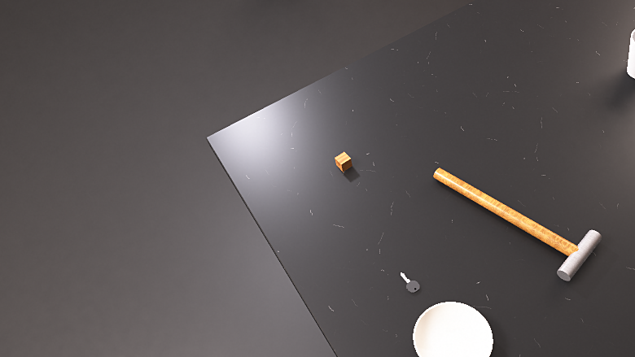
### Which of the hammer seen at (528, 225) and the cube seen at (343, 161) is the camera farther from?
cube

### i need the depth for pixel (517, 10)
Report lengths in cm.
156.8

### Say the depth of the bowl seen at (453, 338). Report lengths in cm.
105.0

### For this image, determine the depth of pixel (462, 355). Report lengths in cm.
102.9

